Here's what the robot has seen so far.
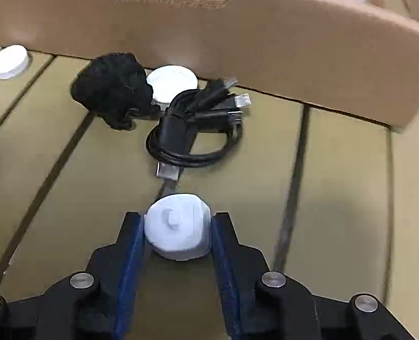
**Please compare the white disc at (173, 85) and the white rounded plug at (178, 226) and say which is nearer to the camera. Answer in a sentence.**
It's the white rounded plug.

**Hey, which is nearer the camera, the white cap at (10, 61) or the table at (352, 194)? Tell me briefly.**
the table

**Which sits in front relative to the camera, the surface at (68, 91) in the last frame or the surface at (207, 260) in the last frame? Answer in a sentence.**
The surface at (207, 260) in the last frame is in front.

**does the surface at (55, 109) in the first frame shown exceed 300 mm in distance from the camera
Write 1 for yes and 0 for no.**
0

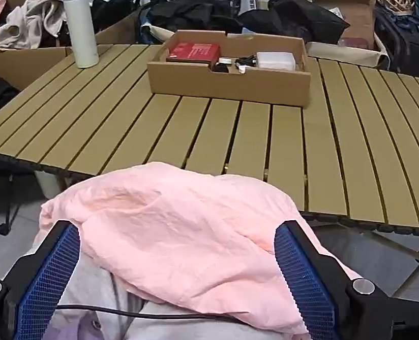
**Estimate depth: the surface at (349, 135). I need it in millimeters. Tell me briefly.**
Estimated at 514 mm.

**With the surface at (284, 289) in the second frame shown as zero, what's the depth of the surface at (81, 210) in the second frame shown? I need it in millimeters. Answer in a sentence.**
It's 69 mm deeper.

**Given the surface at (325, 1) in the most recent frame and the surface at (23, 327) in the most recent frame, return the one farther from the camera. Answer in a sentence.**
The more distant is the surface at (325, 1) in the most recent frame.

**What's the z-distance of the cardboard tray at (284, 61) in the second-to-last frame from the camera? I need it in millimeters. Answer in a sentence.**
That's 157 mm.

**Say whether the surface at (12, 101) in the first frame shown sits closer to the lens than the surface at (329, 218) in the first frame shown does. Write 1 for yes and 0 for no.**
0

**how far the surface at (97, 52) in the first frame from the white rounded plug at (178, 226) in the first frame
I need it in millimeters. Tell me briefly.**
Roughly 133 mm in a straight line.

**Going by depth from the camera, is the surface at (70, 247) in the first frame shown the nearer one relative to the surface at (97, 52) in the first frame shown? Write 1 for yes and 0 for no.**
1

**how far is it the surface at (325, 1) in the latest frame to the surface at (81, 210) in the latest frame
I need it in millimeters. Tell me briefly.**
About 910 mm, straight-line.

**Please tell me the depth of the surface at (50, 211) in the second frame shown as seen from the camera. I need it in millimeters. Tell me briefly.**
Somewhere near 402 mm.

